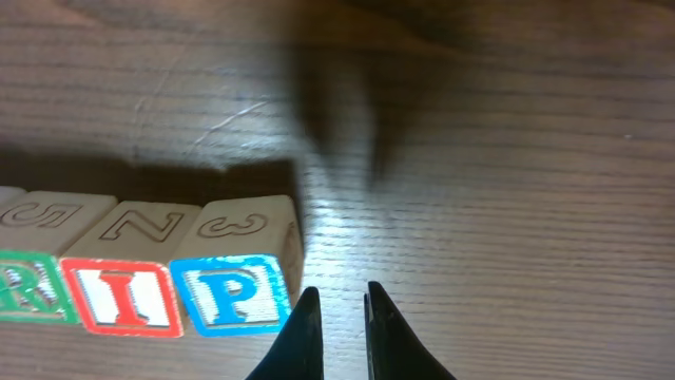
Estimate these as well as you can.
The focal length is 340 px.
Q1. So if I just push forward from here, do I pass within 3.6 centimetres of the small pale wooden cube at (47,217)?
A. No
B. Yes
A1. A.

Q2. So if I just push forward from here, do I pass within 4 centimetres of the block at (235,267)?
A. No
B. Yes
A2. B.

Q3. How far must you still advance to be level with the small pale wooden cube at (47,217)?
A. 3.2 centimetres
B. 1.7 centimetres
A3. B.

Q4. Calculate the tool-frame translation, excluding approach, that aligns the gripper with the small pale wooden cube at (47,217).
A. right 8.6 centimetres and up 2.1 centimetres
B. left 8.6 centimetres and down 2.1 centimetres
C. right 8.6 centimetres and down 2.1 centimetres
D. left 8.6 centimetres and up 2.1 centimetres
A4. D.

